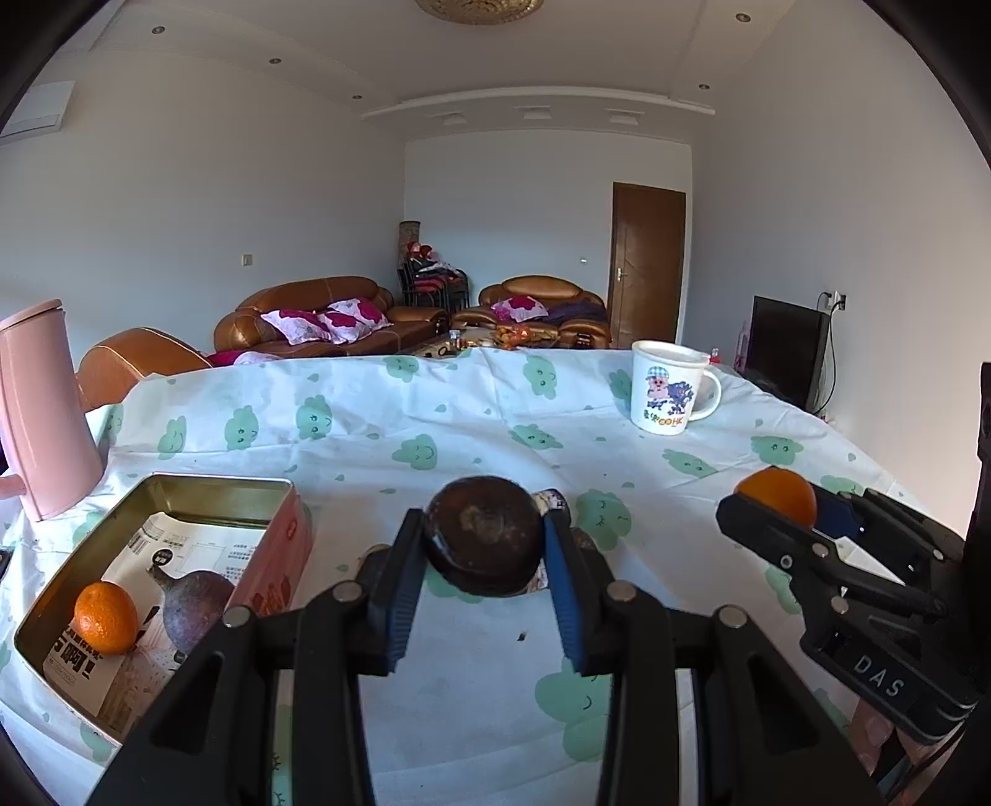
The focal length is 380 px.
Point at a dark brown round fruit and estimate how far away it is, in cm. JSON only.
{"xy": [484, 537], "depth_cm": 10.5}
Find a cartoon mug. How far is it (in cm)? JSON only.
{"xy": [669, 388], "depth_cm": 39.2}
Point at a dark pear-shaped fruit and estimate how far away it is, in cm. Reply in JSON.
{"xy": [192, 605], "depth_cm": 12.3}
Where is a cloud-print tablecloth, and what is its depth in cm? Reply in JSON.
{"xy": [434, 434], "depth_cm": 39.4}
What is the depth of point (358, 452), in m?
0.359
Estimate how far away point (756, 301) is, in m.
1.658
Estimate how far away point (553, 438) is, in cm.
40.1
